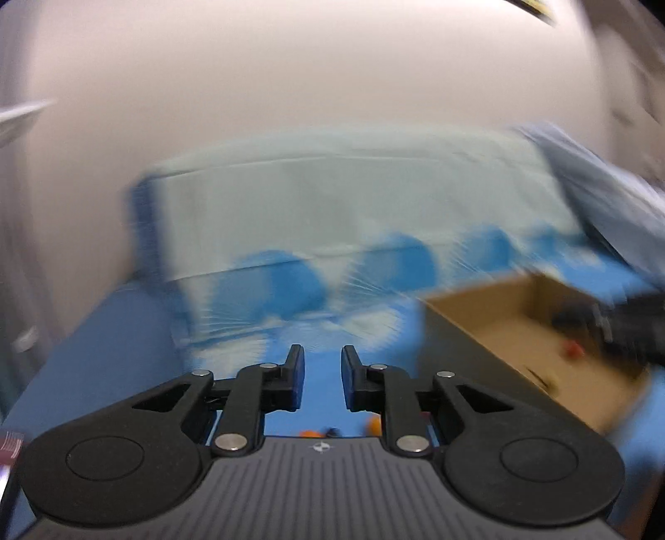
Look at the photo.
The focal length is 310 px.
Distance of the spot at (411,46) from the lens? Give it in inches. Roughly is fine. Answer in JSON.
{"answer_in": 31}
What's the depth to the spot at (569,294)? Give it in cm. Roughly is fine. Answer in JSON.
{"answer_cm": 43}
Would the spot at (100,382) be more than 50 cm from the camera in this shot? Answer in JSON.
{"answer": false}
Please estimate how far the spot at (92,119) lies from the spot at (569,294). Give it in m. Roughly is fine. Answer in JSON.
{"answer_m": 1.21}
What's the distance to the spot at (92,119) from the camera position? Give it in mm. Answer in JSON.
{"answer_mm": 600}
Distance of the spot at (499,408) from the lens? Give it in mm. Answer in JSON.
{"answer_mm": 73}
